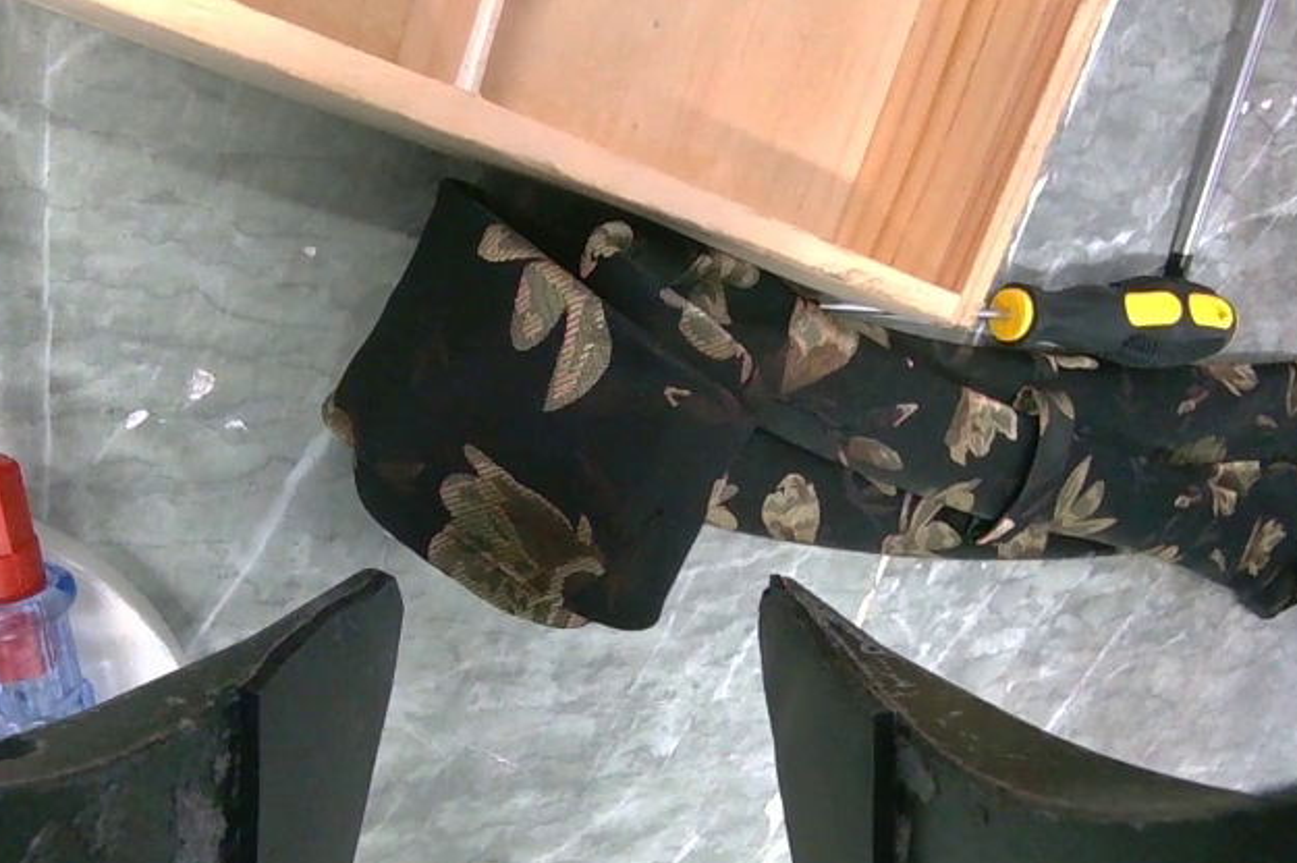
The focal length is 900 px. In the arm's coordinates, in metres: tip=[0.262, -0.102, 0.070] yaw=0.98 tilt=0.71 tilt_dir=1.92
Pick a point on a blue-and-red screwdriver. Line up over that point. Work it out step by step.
Blue-and-red screwdriver: at (7, 602)
Spot straight below the gripper: (561, 576)
Gap right in the picture ≈ -0.085 m
Gap up in the picture ≈ -0.001 m
Picture right, in the arm's axes = (cos(yaw), sin(yaw)) = (cos(0.98), sin(0.98)) = (0.557, 0.830)
Picture up, in the arm's axes = (-sin(yaw), cos(yaw)) = (-0.830, 0.557)
Move = gap right × picture right + gap up × picture up = -0.085 × (0.557, 0.830) + (-0.001) × (-0.830, 0.557) = (-0.047, -0.071) m
Target = tip + move = (0.262, -0.102) + (-0.047, -0.071) = (0.215, -0.173) m
Length of the move = √((-0.047)² + (-0.071)²) = 0.085 m
Lined up already (within 0.02 m)? 0.085 ≥ 0.02, so no
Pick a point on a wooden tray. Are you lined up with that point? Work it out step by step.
Wooden tray: at (818, 117)
Spot straight below the gripper: (561, 576)
Gap right in the picture ≈ 0.085 m
Gap up in the picture ≈ 0.078 m
Picture right, in the arm's axes = (cos(yaw), sin(yaw)) = (cos(0.98), sin(0.98)) = (0.557, 0.830)
Picture up, in the arm's axes = (-sin(yaw), cos(yaw)) = (-0.830, 0.557)
Move = gap right × picture right + gap up × picture up = 0.085 × (0.557, 0.830) + 0.078 × (-0.830, 0.557) = (-0.017, 0.114) m
Target = tip + move = (0.262, -0.102) + (-0.017, 0.114) = (0.245, 0.012) m
Length of the move = √((-0.017)² + 0.114²) = 0.115 m
Lined up (within 0.02 m)? 0.115 ≥ 0.02, so no
